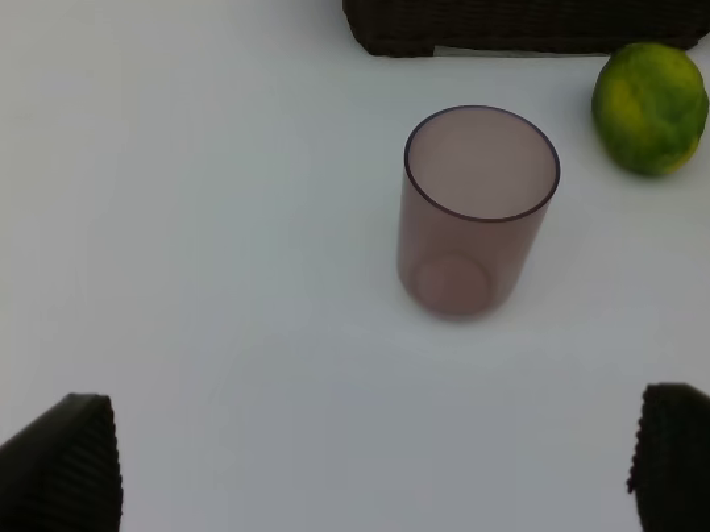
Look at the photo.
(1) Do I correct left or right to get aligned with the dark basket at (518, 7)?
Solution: right
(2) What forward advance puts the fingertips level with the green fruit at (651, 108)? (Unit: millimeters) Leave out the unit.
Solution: 316
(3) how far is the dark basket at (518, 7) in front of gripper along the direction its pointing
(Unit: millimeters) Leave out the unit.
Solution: 396
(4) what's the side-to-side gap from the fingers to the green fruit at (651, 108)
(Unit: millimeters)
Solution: right 157
